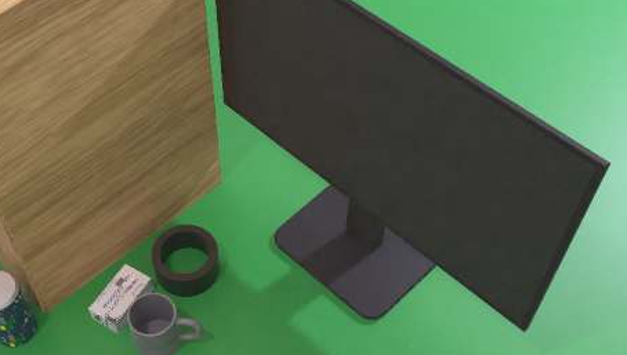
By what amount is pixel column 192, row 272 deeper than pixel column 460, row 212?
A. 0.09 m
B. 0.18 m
B
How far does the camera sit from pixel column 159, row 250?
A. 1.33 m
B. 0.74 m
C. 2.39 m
A
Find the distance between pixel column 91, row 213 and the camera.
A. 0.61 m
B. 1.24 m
B
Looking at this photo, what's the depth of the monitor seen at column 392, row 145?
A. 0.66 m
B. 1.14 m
B
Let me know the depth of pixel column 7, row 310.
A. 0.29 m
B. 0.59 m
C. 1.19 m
C
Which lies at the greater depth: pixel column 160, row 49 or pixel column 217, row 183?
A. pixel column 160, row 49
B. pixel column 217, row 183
B
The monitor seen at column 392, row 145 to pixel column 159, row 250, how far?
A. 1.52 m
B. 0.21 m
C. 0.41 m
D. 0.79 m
C
